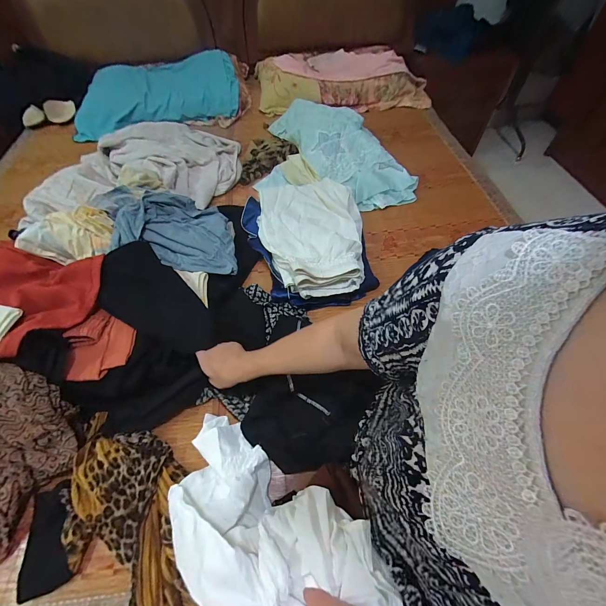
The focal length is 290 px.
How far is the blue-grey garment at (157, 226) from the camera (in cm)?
74.8
